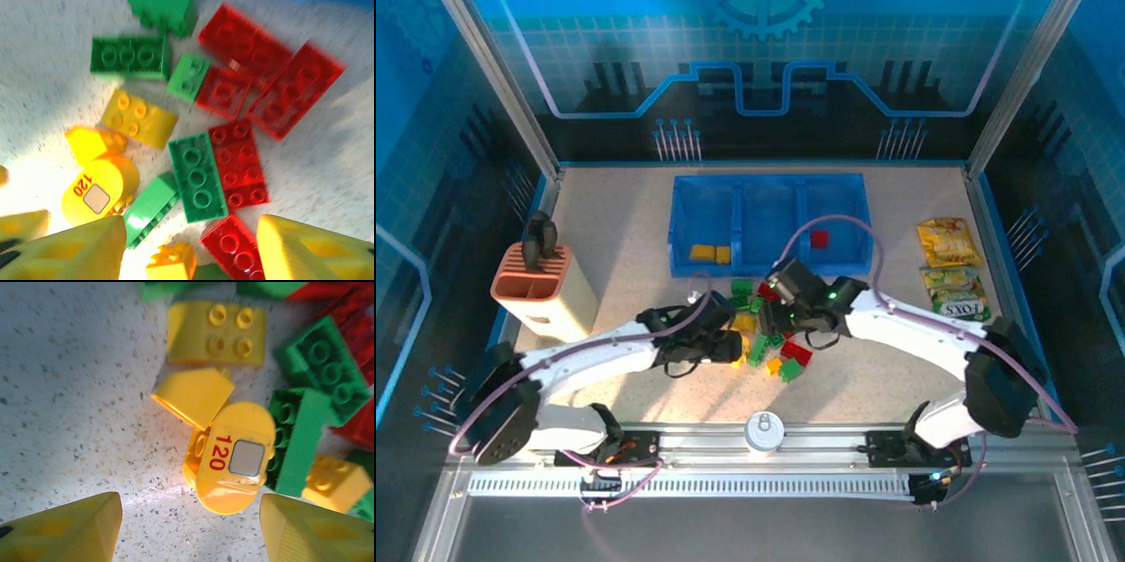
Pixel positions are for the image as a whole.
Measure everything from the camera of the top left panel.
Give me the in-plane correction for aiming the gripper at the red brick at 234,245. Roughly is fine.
Right by 32mm and down by 68mm
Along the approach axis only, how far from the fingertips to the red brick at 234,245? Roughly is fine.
Roughly 47mm
